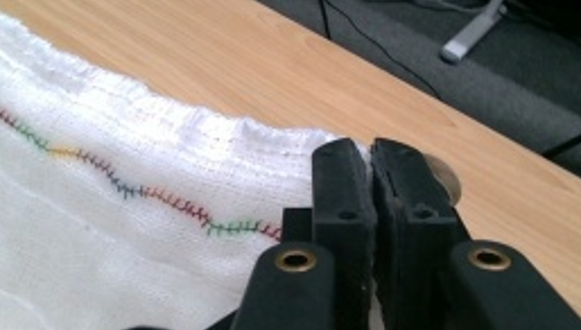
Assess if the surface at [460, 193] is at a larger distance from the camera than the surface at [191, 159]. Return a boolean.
True

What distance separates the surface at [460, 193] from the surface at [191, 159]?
Looks like 24 centimetres.

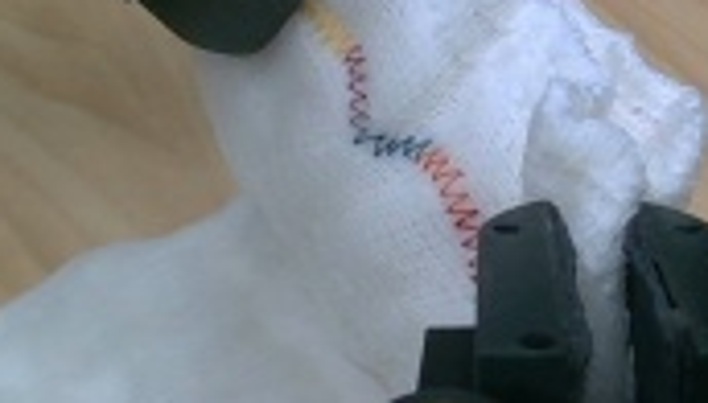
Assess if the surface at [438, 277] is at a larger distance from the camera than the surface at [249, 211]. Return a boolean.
False

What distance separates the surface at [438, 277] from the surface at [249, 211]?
Looks like 13 centimetres.

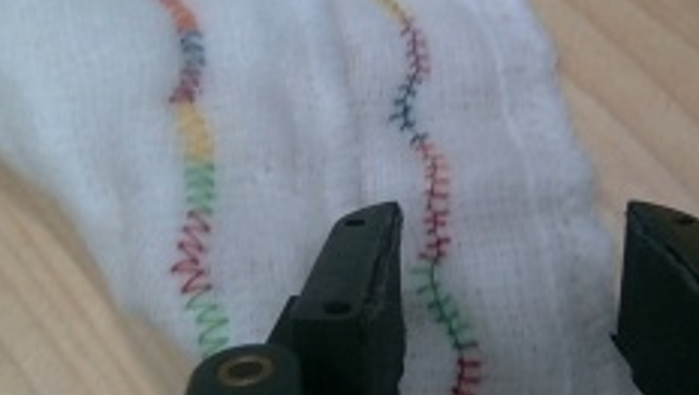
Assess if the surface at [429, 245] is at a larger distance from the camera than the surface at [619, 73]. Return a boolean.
False

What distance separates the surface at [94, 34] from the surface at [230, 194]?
Looks like 4 centimetres.

